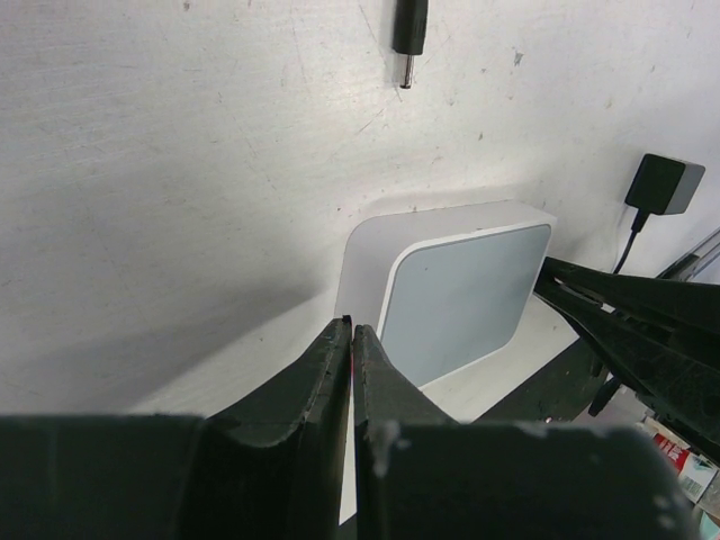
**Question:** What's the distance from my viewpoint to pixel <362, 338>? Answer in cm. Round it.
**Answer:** approx. 13cm

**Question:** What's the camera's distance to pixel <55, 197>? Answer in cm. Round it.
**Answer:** approx. 10cm

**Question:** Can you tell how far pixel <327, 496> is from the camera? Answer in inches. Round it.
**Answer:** approx. 4in

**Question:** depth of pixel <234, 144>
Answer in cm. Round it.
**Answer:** approx. 12cm

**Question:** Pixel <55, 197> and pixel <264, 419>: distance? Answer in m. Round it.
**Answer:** approx. 0.07m

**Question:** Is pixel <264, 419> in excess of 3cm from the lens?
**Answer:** yes

